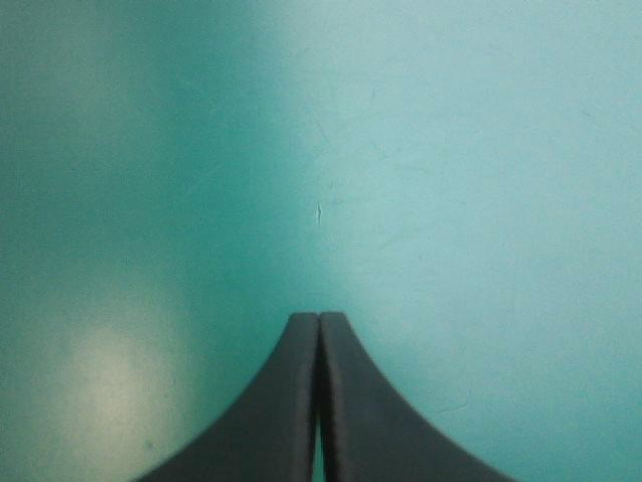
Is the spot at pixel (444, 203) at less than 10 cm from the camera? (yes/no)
no

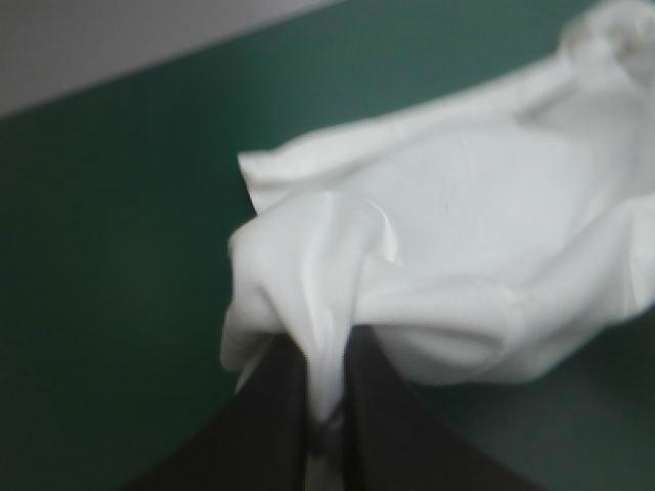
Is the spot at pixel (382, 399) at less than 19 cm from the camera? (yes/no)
yes

